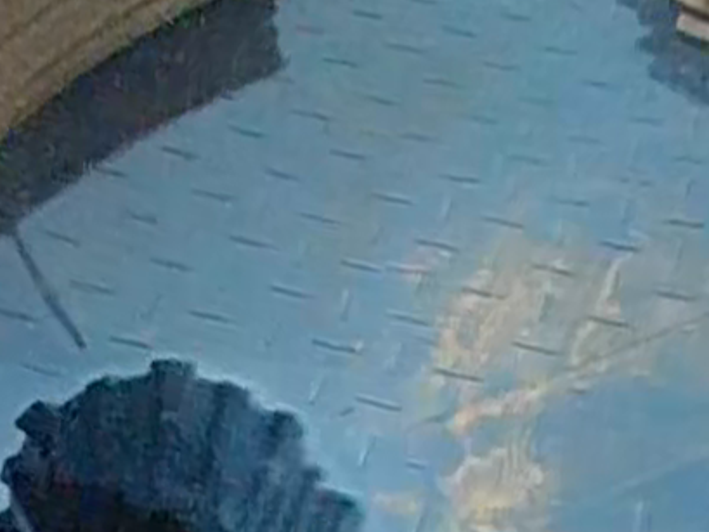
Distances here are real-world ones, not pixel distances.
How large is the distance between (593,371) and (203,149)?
24.6 cm

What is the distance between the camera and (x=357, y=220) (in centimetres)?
71.5

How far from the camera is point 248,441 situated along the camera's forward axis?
23.82 inches

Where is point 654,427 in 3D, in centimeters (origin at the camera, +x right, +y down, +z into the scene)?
(13.6, 7.3, 62.7)

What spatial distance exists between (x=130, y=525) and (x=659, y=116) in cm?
39.3

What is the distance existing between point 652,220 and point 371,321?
0.597 ft

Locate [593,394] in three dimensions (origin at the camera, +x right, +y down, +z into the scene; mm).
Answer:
(111, 60, 640)

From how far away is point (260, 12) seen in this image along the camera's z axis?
2.842ft

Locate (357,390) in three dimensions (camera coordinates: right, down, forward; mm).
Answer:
(1, 57, 623)

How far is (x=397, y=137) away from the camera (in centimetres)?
77.1

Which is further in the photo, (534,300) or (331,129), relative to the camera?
(331,129)

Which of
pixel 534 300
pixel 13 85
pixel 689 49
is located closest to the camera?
pixel 534 300

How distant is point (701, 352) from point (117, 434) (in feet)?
0.93

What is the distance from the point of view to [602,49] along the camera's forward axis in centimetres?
84.7

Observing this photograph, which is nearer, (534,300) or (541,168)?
(534,300)

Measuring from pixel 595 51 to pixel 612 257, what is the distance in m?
0.19

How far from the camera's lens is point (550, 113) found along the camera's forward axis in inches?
31.63

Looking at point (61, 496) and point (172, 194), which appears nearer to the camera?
point (61, 496)

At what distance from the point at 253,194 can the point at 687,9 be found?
319 mm

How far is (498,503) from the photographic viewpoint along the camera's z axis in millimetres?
582

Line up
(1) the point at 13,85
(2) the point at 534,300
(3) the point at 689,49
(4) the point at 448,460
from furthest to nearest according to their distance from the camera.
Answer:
(3) the point at 689,49 > (1) the point at 13,85 > (2) the point at 534,300 > (4) the point at 448,460

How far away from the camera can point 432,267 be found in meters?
0.69

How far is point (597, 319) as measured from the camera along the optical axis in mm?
677
